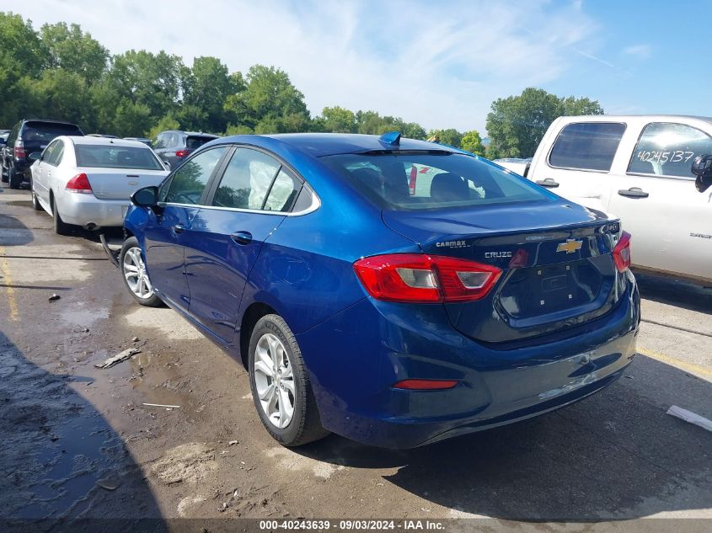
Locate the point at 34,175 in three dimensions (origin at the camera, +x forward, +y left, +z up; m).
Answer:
(10.34, 5.92, 1.68)

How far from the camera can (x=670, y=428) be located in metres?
3.42

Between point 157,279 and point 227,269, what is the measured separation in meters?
1.57

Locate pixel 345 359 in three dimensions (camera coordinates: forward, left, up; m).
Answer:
(2.49, 0.04, -0.41)

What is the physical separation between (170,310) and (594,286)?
399 centimetres

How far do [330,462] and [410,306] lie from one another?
116 centimetres

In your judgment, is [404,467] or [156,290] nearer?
[404,467]

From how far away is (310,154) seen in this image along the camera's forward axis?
321cm

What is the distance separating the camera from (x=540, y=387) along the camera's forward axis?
2.58 metres

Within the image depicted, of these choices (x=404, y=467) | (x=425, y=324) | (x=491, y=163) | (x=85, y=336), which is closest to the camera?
(x=425, y=324)

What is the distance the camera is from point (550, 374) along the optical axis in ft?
8.52

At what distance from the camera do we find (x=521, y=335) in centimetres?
254

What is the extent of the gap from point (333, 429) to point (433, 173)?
162 cm

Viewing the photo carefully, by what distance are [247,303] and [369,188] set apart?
951 millimetres

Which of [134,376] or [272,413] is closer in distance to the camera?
[272,413]

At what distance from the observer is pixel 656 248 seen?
5.87 metres

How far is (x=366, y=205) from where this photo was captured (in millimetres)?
2719

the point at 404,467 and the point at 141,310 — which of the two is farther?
the point at 141,310

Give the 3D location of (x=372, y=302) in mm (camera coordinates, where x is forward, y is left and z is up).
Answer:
(2381, -72, -154)

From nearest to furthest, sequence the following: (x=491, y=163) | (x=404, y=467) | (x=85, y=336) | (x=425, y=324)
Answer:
1. (x=425, y=324)
2. (x=404, y=467)
3. (x=491, y=163)
4. (x=85, y=336)

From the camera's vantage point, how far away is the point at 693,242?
5602mm

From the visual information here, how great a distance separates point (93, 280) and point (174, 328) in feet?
6.64

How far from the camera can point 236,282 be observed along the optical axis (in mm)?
3254
